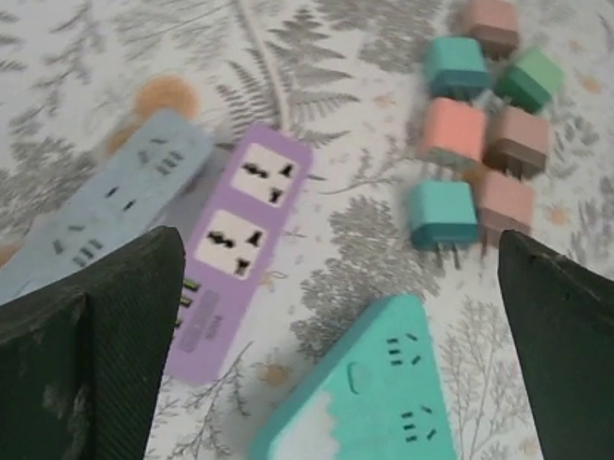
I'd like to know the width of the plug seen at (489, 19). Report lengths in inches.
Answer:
The real width of the plug seen at (489, 19) is roughly 2.2 in.
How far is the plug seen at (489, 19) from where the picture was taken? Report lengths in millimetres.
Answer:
The plug seen at (489, 19) sits 474 mm from the camera.
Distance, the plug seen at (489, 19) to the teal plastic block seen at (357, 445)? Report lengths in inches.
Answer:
Between the plug seen at (489, 19) and the teal plastic block seen at (357, 445), the distance is 13.3 in.
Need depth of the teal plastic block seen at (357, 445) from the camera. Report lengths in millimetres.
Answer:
Looking through the camera, the teal plastic block seen at (357, 445) is about 310 mm away.
